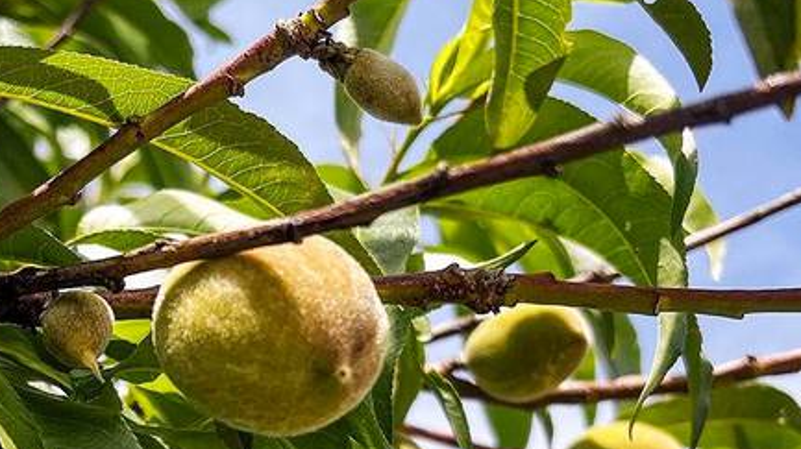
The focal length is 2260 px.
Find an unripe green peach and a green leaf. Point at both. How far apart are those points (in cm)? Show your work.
Unripe green peach: at (272, 335), depth ~ 40.9 cm
Green leaf: at (130, 100), depth ~ 44.0 cm
Gap across the image ~ 5.2 cm
Depth gap = 44.0 - 40.9 = 3.1 cm
Straight-line distance = sqrt(gap across the image**2 + depth gap**2) = sqrt(5.2**2 + 3.1**2) = 6.1 cm
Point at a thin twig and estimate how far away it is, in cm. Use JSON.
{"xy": [755, 211], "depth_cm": 54.0}
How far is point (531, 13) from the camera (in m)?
0.441
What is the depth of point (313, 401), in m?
0.417
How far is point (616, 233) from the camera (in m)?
0.499
